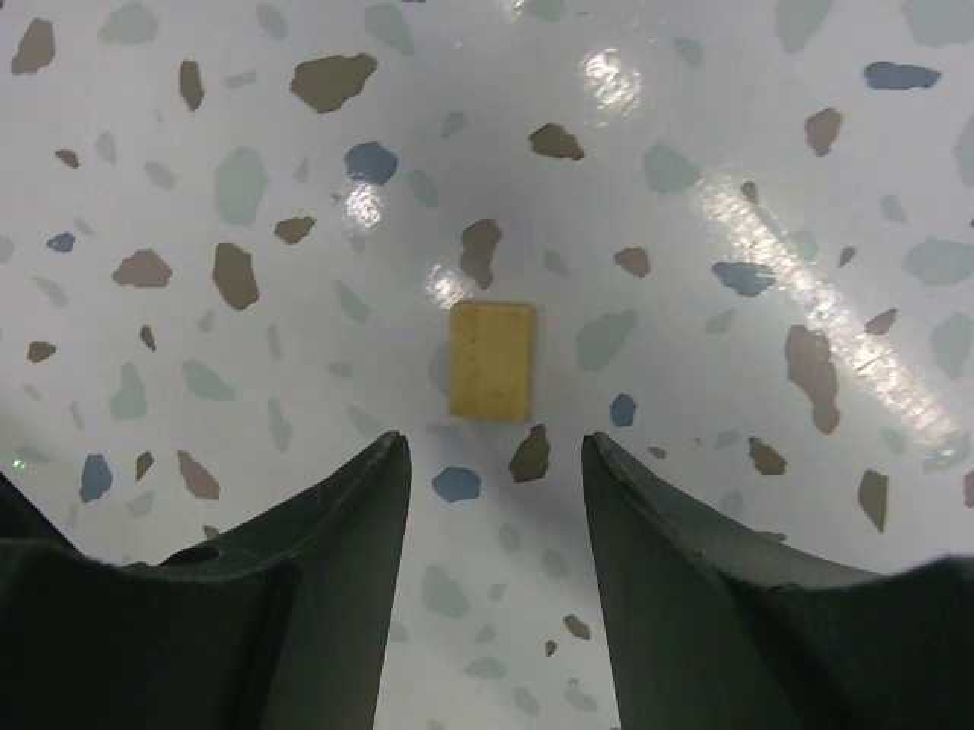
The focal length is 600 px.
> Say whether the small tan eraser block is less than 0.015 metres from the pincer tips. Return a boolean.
false
